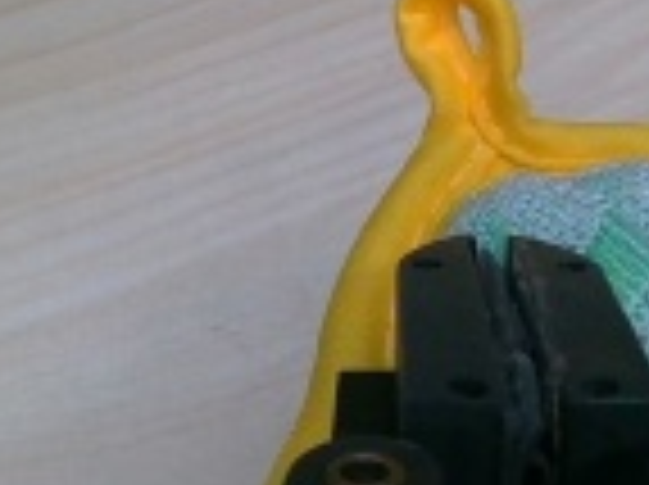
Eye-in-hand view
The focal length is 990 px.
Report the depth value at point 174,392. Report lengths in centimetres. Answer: 20.0 cm or so.
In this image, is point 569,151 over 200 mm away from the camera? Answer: no
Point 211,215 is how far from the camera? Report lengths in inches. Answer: 8.5 in.
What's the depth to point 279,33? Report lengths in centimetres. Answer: Its depth is about 23.3 cm.
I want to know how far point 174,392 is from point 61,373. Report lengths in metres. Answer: Around 0.023 m.
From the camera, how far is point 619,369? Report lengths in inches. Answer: Estimated at 3.3 in.
